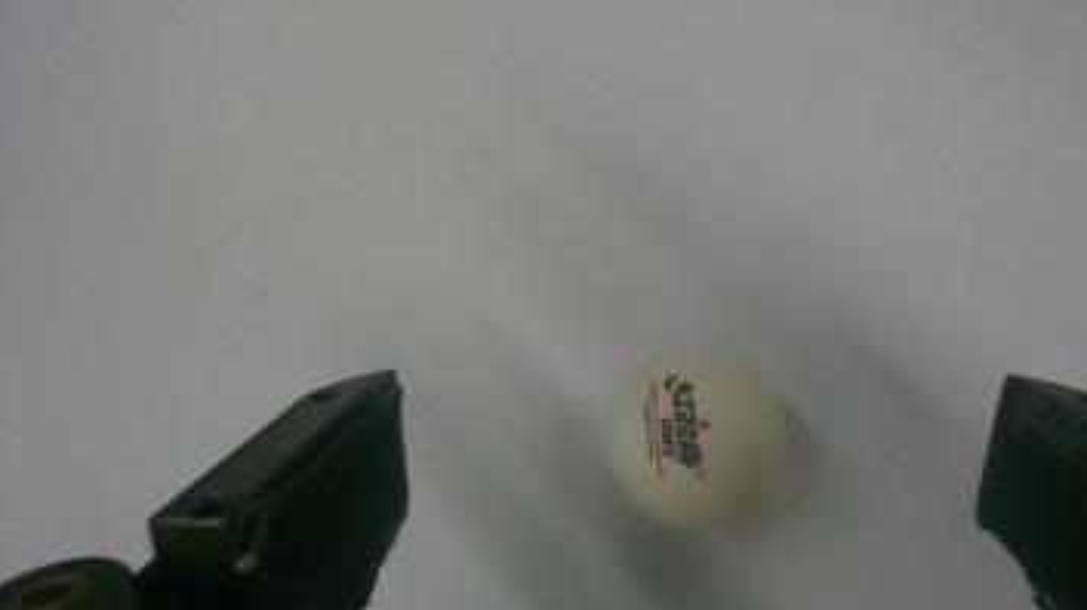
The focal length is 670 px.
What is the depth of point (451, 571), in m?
0.163
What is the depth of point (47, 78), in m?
0.210
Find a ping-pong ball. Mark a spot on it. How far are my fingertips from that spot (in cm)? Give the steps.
Where the fingertips would meet: at (676, 408), depth ~ 11.2 cm
Ping-pong ball: at (694, 420), depth ~ 13.2 cm
Ahead = object depth - fingertip depth = 13.2 - 11.2 = 2.0 cm
Right of the fingertips ~ 0.5 cm
Down from the fingertips ~ 0.4 cm
Total distance = sqrt(ahead**2 + right**2 + down**2) = sqrt(2.0**2 + 0.5**2 + 0.4**2) = 2.1 cm
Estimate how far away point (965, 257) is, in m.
0.187
